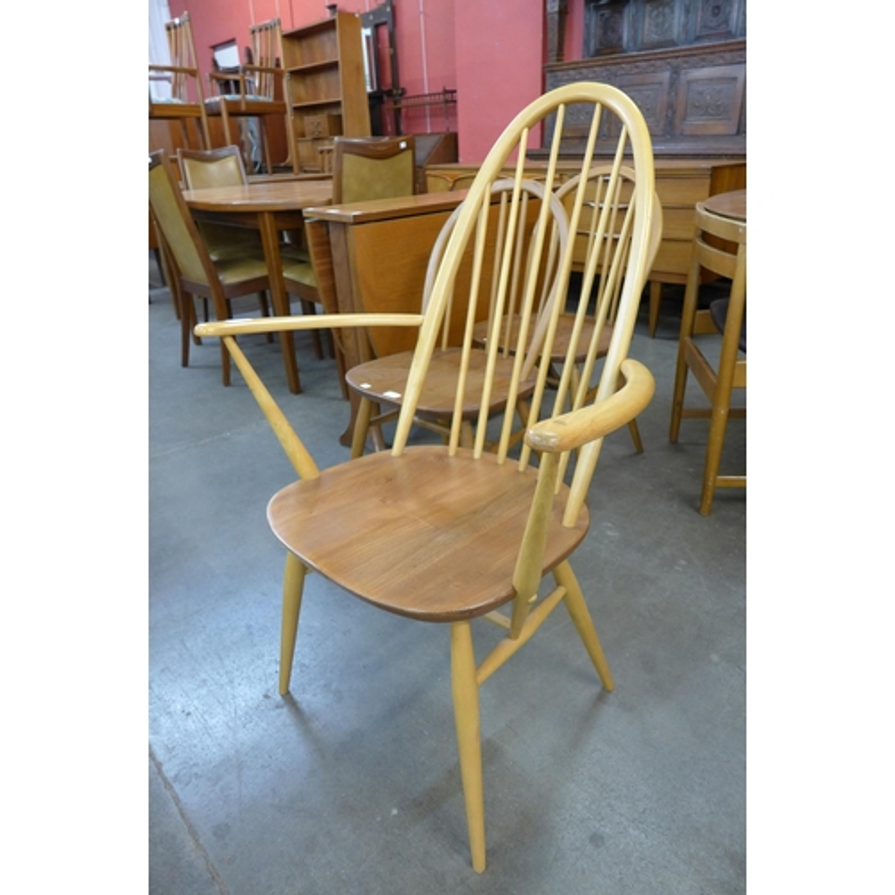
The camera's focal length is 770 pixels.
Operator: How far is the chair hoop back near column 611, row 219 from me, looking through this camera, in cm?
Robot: About 123.5 centimetres
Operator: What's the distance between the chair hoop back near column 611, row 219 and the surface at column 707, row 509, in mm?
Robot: About 824 millimetres
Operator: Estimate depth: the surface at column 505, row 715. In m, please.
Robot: About 1.289 metres
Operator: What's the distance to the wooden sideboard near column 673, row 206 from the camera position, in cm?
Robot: About 285.1 centimetres
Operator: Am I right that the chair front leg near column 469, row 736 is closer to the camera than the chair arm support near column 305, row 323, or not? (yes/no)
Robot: Yes
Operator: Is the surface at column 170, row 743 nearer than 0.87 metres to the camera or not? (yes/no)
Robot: No
